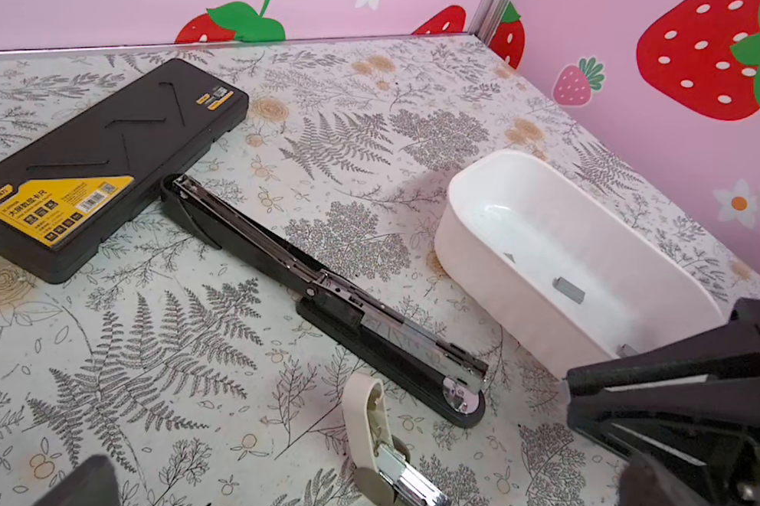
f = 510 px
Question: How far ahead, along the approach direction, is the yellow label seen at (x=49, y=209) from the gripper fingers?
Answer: approx. 0.249 m

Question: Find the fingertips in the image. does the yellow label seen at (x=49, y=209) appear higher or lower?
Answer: higher

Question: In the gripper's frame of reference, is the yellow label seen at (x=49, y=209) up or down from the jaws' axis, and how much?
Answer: down 0.081 m

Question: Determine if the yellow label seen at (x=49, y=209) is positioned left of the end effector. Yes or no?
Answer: yes

